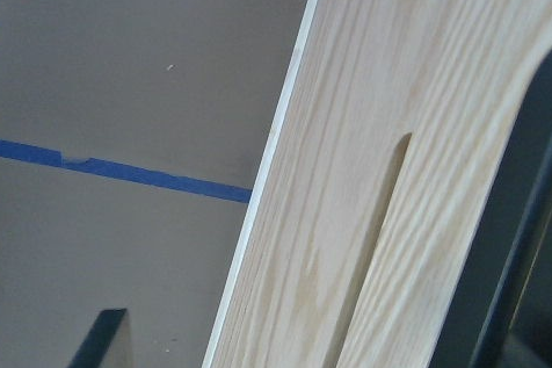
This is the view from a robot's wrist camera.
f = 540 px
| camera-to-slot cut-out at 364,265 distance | 23.3 cm. |
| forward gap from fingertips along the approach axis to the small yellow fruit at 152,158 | No small yellow fruit in this image. |
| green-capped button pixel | Not in the image. |
